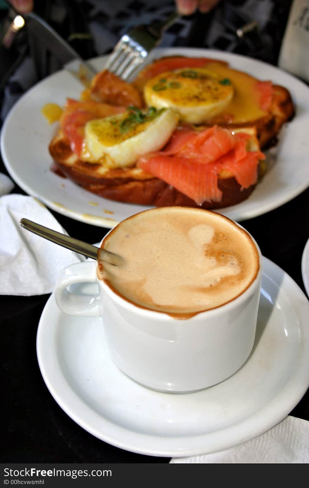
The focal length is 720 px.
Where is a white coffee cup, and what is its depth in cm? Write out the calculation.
Location: (166, 333)
Edges: (58, 305), (250, 352)
Size in pixels = sqrt((250 - 58)**2 + (352 - 305)**2) = 198 px
Actual size ~ 9.9 cm
Distance from the camera = focal length * actual size / size in pixels = 720 * 9.9 / 198 = 36.0 cm
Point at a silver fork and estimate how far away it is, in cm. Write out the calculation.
Location: (136, 47)
Edges: (111, 71), (176, 12)
Size in pixels = sqrt((176 - 111)**2 + (71 - 12)**2) = 88 px
Actual size ~ 7.8 cm
Distance from the camera = focal length * actual size / size in pixels = 720 * 7.8 / 88 = 63.8 cm
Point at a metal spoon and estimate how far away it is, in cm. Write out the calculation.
Location: (72, 243)
Edges: (20, 222), (122, 263)
Size in pixels = sqrt((122 - 20)**2 + (263 - 222)**2) = 110 px
Actual size ~ 5.6 cm
Distance from the camera = focal length * actual size / size in pixels = 720 * 5.6 / 110 = 36.7 cm
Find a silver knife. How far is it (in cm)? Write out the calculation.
Location: (57, 44)
Edges: (25, 15), (92, 76)
Size in pixels = sqrt((92 - 25)**2 + (76 - 15)**2) = 91 px
Actual size ~ 8.1 cm
Distance from the camera = focal length * actual size / size in pixels = 720 * 8.1 / 91 = 64.1 cm
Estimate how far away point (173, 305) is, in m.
0.356
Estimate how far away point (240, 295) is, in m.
0.353
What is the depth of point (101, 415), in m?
0.365
